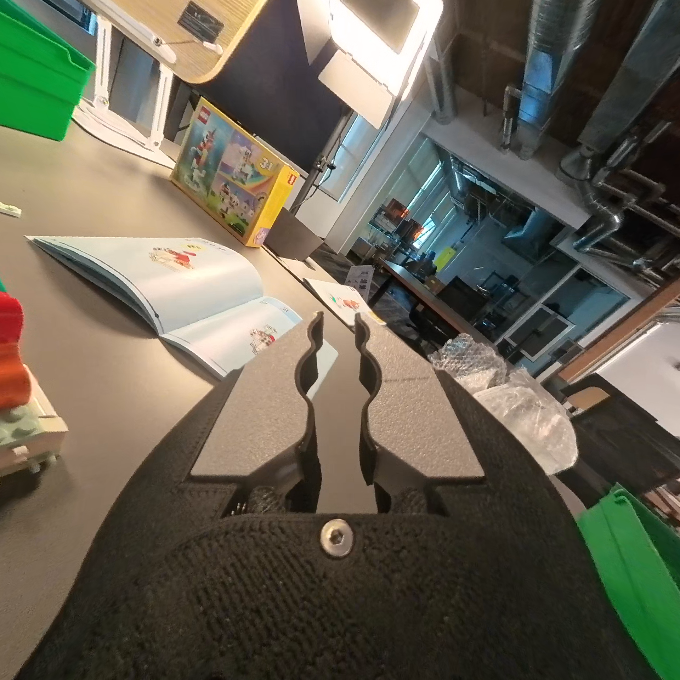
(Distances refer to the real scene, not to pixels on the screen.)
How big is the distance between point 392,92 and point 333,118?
1.171 meters

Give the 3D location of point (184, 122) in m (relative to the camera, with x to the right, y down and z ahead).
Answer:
(-0.952, -1.329, 1.745)

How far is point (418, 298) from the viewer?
2.327 metres

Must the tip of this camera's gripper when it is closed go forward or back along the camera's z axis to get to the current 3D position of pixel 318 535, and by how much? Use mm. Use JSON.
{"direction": "back", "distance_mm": 102}

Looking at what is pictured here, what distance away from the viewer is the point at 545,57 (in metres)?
2.430

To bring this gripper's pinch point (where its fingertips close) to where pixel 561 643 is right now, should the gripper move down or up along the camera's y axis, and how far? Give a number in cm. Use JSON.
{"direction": "down", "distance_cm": 5.5}

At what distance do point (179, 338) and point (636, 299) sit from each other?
6.711 meters

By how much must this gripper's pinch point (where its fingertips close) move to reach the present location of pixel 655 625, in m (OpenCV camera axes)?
(0.172, 0.169, 0.002)

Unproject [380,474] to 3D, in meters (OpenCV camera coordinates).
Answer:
(0.010, 0.034, 0.072)

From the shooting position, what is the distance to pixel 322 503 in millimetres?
191

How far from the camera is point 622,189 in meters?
3.594

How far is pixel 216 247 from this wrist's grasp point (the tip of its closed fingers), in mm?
262

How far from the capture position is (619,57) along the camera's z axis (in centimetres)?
251.1

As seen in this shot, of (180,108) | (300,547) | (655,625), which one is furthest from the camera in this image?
(180,108)

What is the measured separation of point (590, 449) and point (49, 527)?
213.4 cm

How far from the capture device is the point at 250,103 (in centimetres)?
136.5

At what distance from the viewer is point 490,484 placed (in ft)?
0.204

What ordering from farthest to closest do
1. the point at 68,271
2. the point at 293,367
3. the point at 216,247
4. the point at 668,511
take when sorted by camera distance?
the point at 668,511
the point at 216,247
the point at 68,271
the point at 293,367

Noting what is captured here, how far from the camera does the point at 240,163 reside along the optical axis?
17.78 inches

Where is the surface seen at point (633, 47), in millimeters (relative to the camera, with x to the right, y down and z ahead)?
(2059, -2051, 2004)

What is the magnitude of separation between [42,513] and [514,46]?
4.759 m

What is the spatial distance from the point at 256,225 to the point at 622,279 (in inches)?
248.36

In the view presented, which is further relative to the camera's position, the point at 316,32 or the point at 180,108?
the point at 180,108

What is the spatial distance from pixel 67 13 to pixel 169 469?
10.491 feet

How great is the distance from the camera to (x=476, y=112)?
436.6 cm

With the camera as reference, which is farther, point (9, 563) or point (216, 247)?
point (216, 247)

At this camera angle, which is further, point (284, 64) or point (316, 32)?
point (284, 64)
